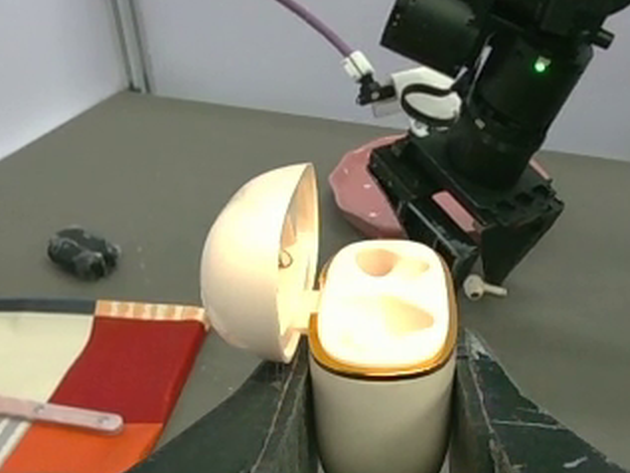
How far is the point at (253,394) to the case at (378,368) (cm)?
Somewhere around 1.8 centimeters.

When you look at this photo, can you tell me which of the two, the case at (378,368) or the point at (370,161), is positioned farther away from the camera that took it?
The point at (370,161) is the more distant one.

Is the point at (537,96) more in the foreground than the point at (66,130)?
Yes

depth from camera for the point at (253,394)
Use cm.
Its depth is about 11.1 centimeters.

